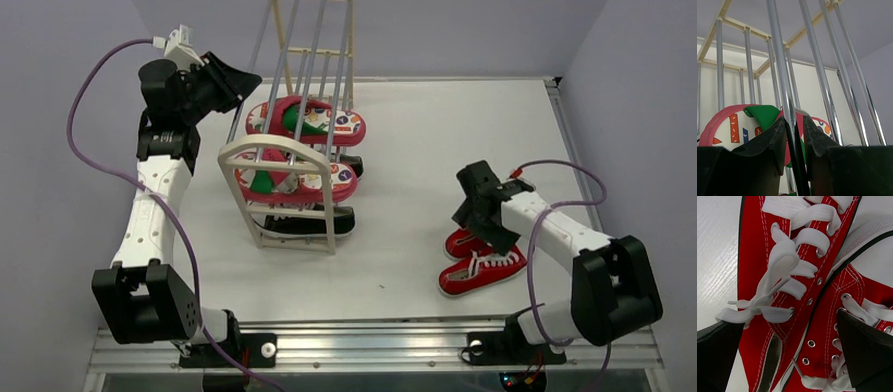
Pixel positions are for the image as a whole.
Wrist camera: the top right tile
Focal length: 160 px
**Question:** Which direction and how far sideways to align the fingertips with the flip-flop located at 730,126?
**Answer:** 8.9 centimetres to the left.

**Question:** How far must the jaws travel forward to reach the level of the flip-flop located at 730,126?
**Answer:** 2.6 centimetres.

